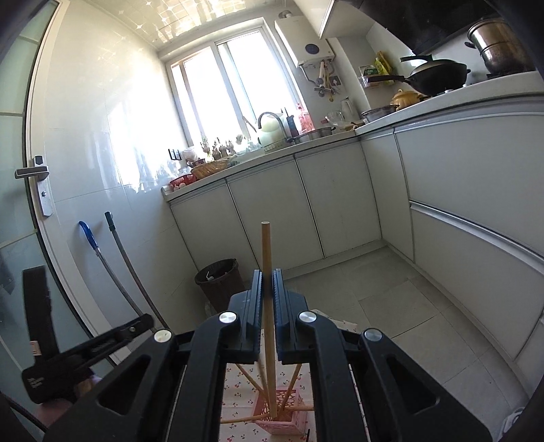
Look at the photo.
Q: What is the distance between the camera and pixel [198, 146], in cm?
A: 167.1 cm
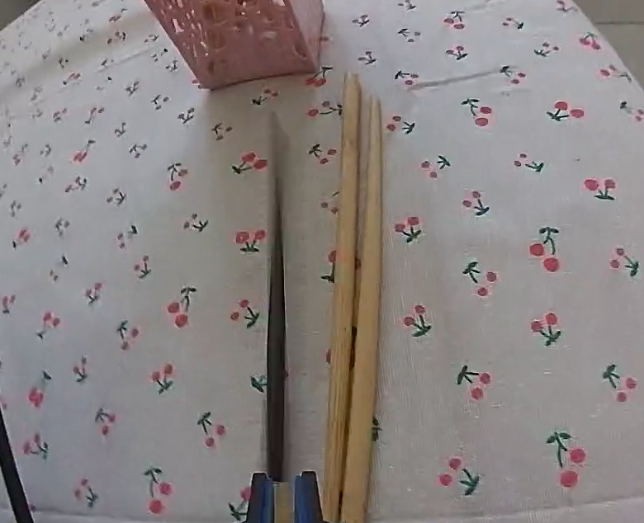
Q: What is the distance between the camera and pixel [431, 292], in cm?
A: 18.5 cm
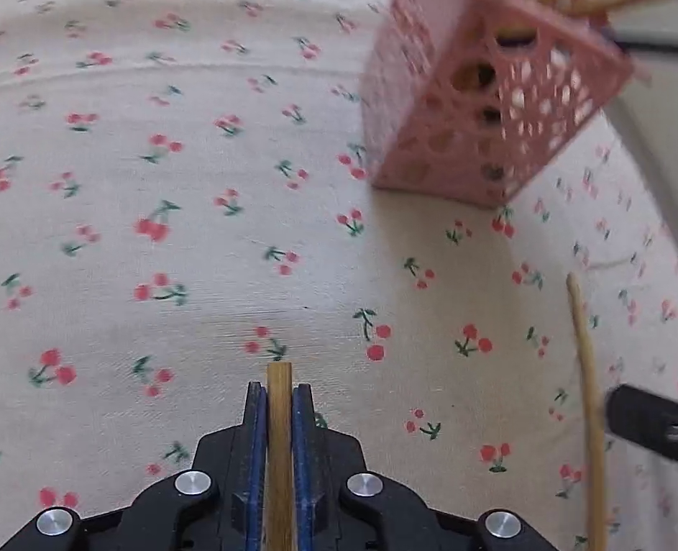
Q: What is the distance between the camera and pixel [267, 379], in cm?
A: 12.6 cm
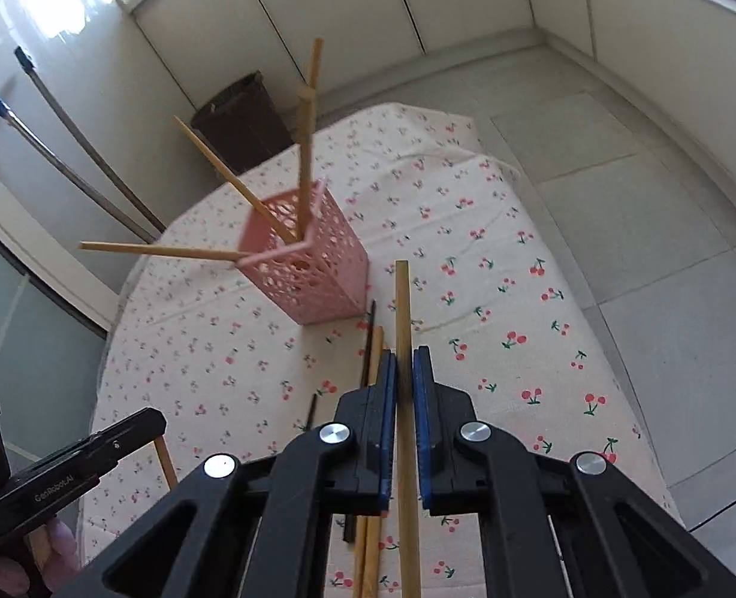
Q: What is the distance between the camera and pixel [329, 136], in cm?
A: 51.5 cm
